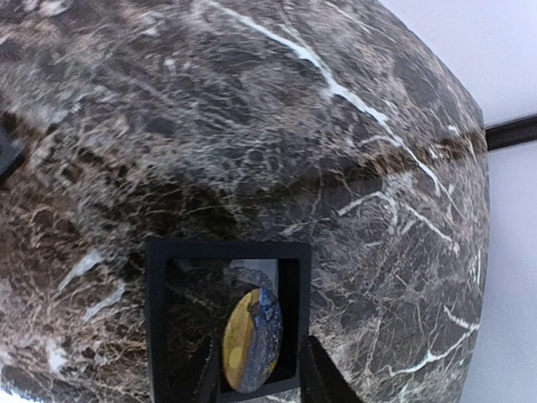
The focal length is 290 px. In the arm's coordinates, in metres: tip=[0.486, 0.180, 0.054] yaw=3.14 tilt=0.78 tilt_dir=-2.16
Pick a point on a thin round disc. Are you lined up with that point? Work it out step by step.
Thin round disc: at (252, 335)
Spot straight below the gripper: (246, 339)
Offset right in the picture ~ 0.003 m
Offset up in the picture ~ 0.001 m
Picture right, in the arm's axes = (cos(yaw), sin(yaw)) = (cos(3.14), sin(3.14)) = (-1.000, 0.002)
Picture up, in the arm's axes = (-sin(yaw), cos(yaw)) = (-0.002, -1.000)
Move = offset right * picture right + offset up * picture up = 0.003 * (-1.000, 0.002) + 0.001 * (-0.002, -1.000) = (-0.003, -0.001) m
New position = tip + move = (0.486, 0.180) + (-0.003, -0.001) = (0.483, 0.179) m
Length of the move = sqrt((-0.003)**2 + (-0.001)**2) = 0.003 m
Lined up (within 0.02 m)? 0.003 < 0.02, so yes
